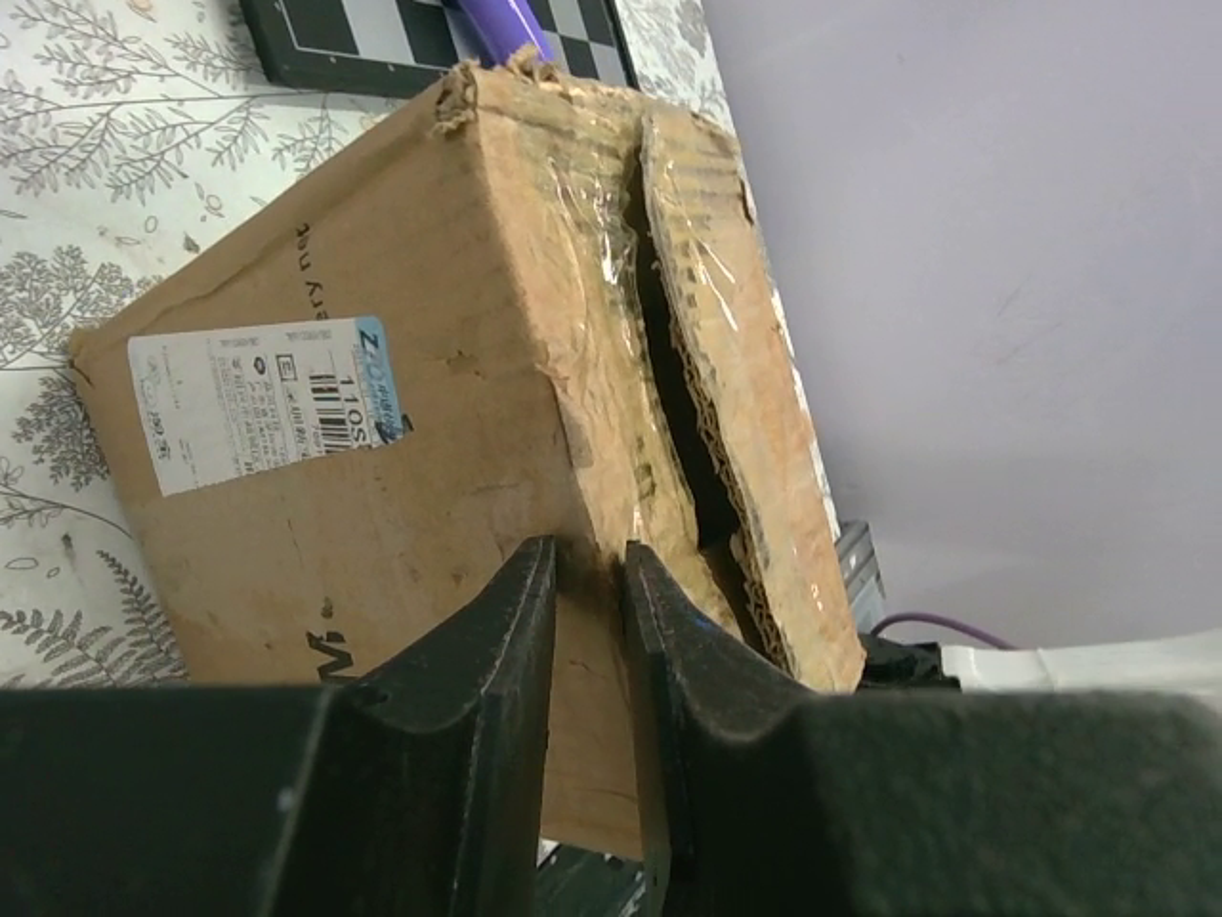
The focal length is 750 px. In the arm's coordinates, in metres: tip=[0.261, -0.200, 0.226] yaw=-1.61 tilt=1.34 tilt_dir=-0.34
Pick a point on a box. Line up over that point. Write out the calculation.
Box: at (537, 237)
Where the gripper would land: (362, 589)
Error right in the image ≈ -0.028 m (measured parallel to the ground, though from here the point appears right of the landing spot)
Error up in the image ≈ 0.054 m
Image right, in the arm's axes = (cos(yaw), sin(yaw)) = (cos(-1.61), sin(-1.61)) = (-0.039, -0.999)
Image up, in the arm's axes = (-sin(yaw), cos(yaw)) = (0.999, -0.039)
Move = error right × image right + error up × image up = -0.028 × (-0.039, -0.999) + 0.054 × (0.999, -0.039) = (0.055, 0.026) m
New position = tip + move = (0.261, -0.200) + (0.055, 0.026) = (0.316, -0.174) m
Length of the move = √(0.055² + 0.026²) = 0.061 m
Lined up already (within 0.02 m)? 0.061 ≥ 0.02, so no
